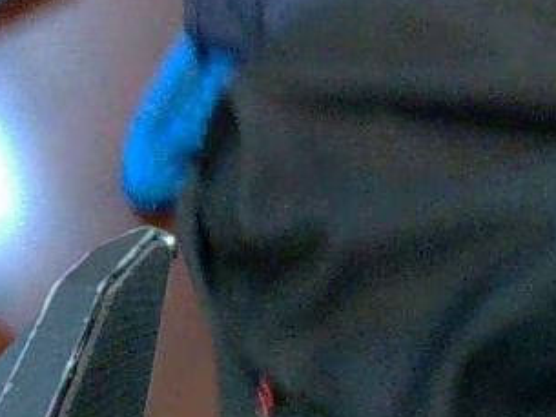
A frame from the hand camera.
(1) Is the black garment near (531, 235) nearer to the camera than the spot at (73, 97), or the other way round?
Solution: The black garment near (531, 235) is nearer.
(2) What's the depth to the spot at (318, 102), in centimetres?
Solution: It's roughly 21.3 centimetres from the lens.
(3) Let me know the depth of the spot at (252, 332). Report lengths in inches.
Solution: 8.1 inches or so.
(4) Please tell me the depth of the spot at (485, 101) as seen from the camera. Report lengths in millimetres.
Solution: About 203 millimetres.
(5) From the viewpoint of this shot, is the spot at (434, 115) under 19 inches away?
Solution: yes
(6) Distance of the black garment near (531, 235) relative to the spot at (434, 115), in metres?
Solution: About 0.045 metres apart.
